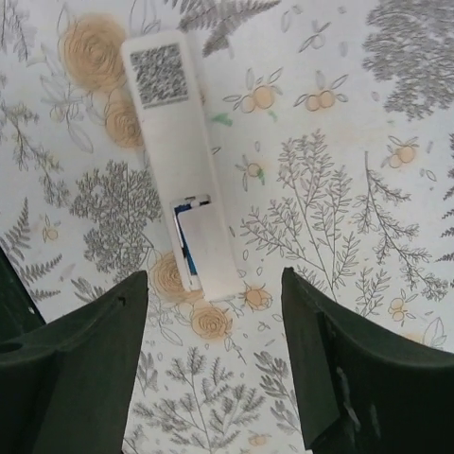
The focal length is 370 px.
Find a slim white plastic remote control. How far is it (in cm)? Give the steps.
Pixel: (184, 161)
Edge pixels: (150, 35), (219, 299)
Apparent size = sqrt((219 - 150)^2 + (299 - 35)^2) = 273 px
True size ≈ 15.4 cm
Depth = focal length * true size / apparent size = 370 * 15.4 / 273 = 20.9 cm
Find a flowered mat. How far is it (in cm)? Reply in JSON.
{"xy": [369, 189], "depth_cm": 23.4}
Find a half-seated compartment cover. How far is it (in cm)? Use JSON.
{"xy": [210, 241], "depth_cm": 22.3}
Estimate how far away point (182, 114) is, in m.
0.200
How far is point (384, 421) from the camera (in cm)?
6.1
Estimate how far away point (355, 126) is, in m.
0.221
